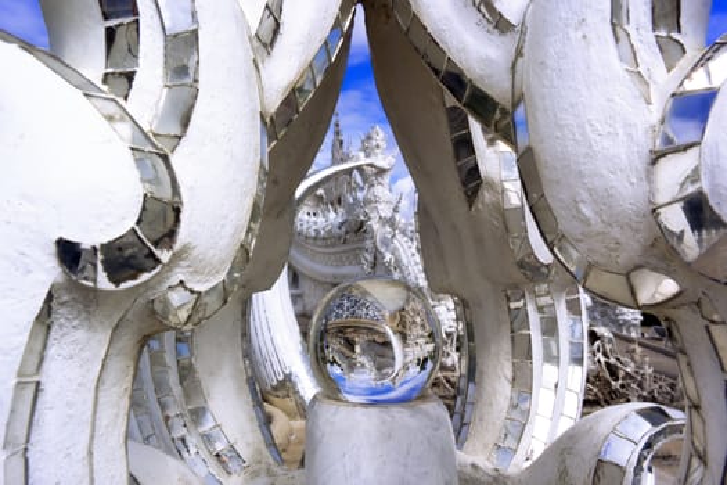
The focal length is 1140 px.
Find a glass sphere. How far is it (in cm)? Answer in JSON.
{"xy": [374, 342], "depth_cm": 77.1}
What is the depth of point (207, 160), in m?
0.606
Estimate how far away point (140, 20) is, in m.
0.595
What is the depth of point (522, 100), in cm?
64.4
